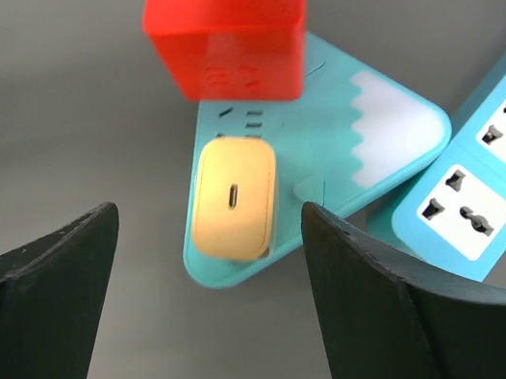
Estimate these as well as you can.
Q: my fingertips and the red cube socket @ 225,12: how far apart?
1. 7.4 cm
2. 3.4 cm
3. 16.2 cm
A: 1.
